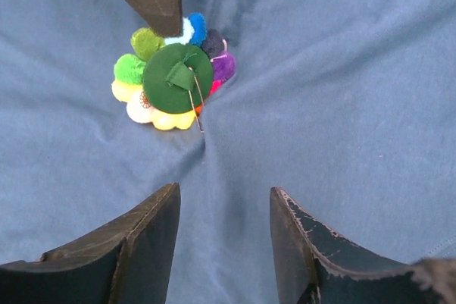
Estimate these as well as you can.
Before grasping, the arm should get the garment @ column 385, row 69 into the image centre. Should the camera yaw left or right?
Right
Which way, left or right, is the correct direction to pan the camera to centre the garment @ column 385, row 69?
Right
